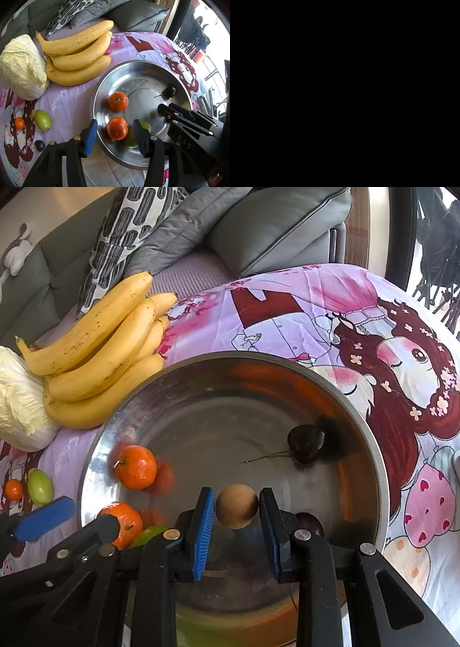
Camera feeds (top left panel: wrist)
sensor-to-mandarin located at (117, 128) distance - 13.4 cm
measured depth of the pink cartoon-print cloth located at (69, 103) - 17.9 cm
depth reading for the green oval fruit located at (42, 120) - 13.7 cm
